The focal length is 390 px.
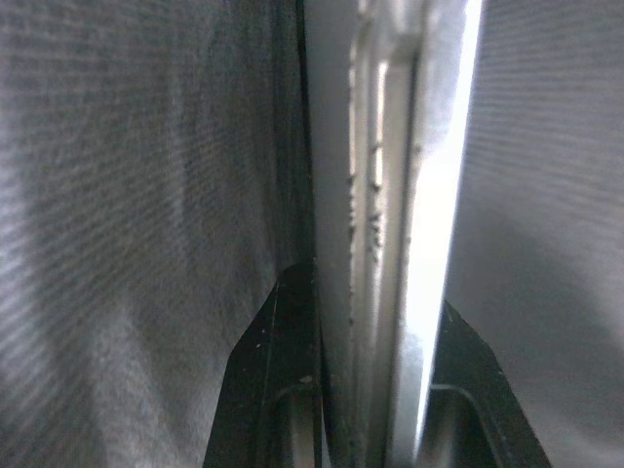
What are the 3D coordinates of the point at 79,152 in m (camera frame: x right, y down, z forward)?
(-0.039, -0.013, 0.064)

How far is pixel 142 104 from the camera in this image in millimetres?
73

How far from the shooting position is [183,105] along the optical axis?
0.276 ft

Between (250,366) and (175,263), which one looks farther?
(175,263)

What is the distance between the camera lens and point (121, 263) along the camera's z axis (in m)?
0.073

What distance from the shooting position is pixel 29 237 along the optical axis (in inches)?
2.30

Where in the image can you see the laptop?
[390, 223]

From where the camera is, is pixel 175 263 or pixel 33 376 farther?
pixel 175 263

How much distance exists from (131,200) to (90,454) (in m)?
0.049

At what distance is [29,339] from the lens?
0.195ft

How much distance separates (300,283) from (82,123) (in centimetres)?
4.8

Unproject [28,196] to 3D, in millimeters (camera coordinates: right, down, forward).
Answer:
(-43, -5, 58)

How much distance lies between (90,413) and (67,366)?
0.011 meters

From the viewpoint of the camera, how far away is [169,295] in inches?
3.40

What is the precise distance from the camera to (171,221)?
0.084 m

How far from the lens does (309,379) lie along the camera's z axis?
2.37 inches
